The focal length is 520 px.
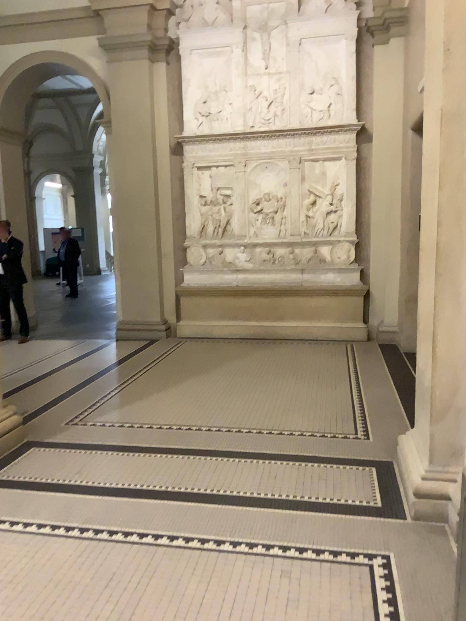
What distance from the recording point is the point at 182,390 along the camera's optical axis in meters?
4.89

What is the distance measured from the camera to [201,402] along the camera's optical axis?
15.0 ft

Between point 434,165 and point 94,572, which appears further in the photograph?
point 434,165

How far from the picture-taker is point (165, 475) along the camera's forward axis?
328 cm

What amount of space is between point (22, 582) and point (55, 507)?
0.62 meters

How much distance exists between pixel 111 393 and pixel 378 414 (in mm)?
2417

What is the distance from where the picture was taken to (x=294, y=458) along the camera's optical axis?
11.4ft

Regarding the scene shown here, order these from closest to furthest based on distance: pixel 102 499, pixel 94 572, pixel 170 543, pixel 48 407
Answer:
1. pixel 94 572
2. pixel 170 543
3. pixel 102 499
4. pixel 48 407

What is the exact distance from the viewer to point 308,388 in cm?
488

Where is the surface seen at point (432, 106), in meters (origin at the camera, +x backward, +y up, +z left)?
(-2.55, 1.00, -0.98)

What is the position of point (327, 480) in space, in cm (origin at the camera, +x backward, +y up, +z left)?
(-317, -105, -58)

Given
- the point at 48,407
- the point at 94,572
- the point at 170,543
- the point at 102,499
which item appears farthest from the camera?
the point at 48,407

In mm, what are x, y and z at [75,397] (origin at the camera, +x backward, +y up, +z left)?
(-4719, -816, 1453)

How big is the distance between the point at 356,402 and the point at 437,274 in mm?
2002

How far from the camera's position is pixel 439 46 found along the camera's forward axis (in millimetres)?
2477

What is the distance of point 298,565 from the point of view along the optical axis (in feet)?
7.73

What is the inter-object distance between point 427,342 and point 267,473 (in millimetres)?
1286

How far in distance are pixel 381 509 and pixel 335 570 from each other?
2.03 feet

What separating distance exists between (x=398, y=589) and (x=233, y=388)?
2.86 m

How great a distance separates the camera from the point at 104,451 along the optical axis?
3.66 meters

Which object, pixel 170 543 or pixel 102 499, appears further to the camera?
pixel 102 499

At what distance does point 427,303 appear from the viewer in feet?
9.39
